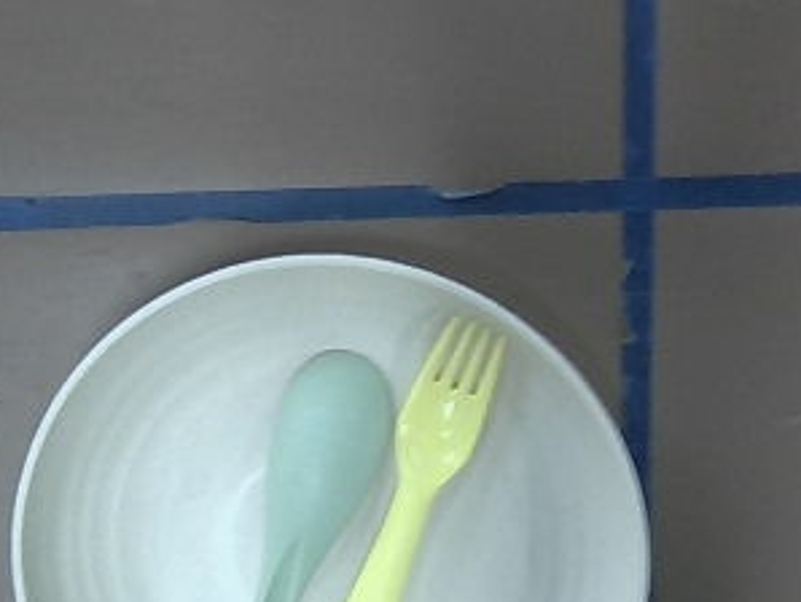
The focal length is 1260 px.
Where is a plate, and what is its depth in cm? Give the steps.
Pixel: (138, 528)
Endpoints: (12, 554), (649, 554)
Size in the image = 649 - 12 = 637 px
Physical size ≈ 20.3 cm
Depth = focal length × physical size / size in the image = 1260 × 20.3 / 637 = 40.2 cm
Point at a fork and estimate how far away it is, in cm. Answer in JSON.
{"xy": [450, 401], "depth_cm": 39.9}
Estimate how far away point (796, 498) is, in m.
0.42
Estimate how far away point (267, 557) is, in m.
0.42
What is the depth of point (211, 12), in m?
0.38
